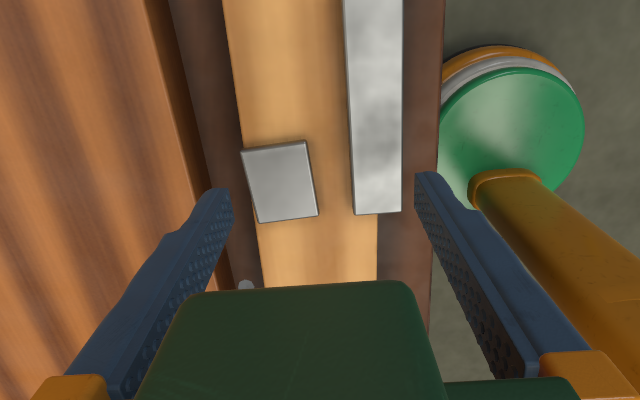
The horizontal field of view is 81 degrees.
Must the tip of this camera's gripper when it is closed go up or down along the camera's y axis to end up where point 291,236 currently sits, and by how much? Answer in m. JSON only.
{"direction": "down", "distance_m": 0.025}

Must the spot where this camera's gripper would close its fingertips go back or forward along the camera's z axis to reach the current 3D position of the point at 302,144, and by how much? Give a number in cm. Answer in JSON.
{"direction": "forward", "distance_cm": 4.7}

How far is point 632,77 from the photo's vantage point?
976 mm

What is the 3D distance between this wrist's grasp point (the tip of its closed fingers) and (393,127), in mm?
65

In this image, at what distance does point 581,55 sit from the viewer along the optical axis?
95.3cm

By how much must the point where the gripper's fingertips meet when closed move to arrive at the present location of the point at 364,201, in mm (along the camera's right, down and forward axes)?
(26, 2, 56)

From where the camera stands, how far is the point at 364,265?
259 millimetres

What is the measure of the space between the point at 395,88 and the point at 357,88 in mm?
20

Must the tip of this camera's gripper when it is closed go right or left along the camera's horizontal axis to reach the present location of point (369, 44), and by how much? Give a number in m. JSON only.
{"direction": "right", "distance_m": 0.023}

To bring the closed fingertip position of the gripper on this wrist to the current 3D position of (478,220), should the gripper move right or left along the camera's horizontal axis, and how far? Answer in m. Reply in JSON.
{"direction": "right", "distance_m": 0.050}

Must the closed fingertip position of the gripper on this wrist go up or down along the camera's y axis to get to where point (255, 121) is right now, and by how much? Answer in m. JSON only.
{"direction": "up", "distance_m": 0.043}

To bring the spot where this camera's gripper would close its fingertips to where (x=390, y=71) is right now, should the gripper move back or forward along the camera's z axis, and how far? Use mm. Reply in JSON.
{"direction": "forward", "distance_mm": 23}

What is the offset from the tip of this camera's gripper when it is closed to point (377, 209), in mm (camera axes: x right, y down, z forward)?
(34, 7, 58)

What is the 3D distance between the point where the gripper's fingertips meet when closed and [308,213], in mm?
67

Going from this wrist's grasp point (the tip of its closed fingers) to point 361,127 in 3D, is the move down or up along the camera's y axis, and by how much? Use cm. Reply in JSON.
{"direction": "up", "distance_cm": 3.8}

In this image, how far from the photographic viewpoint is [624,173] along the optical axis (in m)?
1.093

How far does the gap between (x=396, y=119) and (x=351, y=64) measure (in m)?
0.038

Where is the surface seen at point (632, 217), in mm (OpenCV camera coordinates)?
(956, 54, 1156)

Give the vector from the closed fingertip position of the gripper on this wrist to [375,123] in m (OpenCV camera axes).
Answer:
(0.029, -0.040, 0.035)

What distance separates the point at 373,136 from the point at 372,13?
6.0cm
